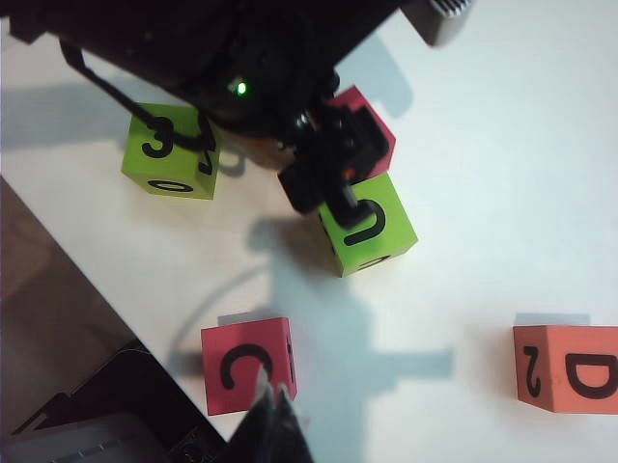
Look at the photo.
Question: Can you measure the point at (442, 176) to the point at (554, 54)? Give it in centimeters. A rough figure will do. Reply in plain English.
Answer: roughly 14 cm

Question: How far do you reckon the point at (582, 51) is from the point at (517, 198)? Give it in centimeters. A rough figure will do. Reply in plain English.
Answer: Roughly 14 cm.

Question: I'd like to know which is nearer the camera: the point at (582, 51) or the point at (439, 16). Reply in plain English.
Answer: The point at (439, 16).

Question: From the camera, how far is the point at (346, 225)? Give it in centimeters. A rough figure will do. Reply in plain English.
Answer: Approximately 20 cm.

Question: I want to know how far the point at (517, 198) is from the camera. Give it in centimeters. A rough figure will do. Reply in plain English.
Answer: About 34 cm.

